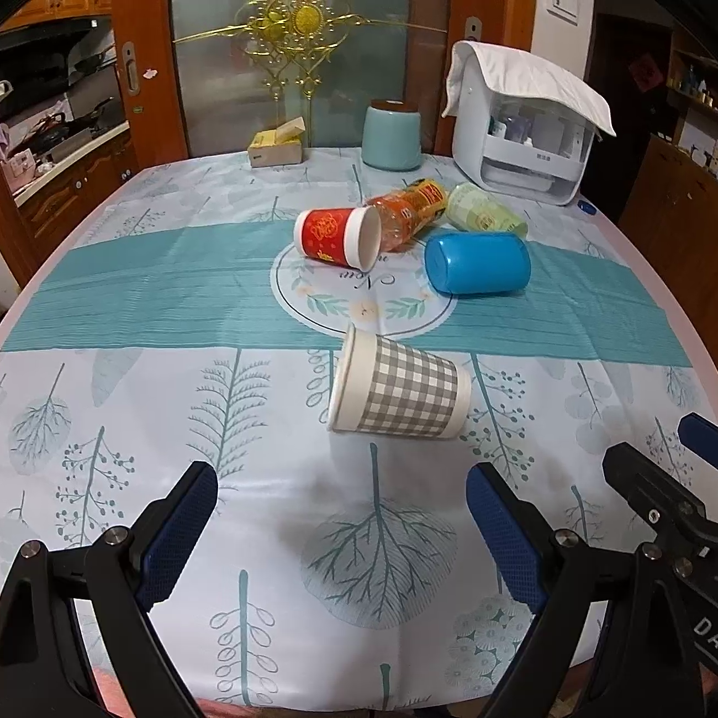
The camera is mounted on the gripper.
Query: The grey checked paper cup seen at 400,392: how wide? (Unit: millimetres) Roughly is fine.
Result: Just about 57 mm.
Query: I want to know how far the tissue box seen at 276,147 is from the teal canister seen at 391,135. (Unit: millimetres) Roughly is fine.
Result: About 214 mm.
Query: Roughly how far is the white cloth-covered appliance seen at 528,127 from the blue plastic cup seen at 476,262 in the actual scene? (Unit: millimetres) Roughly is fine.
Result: They're about 411 mm apart.
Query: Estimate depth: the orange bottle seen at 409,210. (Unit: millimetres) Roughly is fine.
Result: The depth is 342 mm.
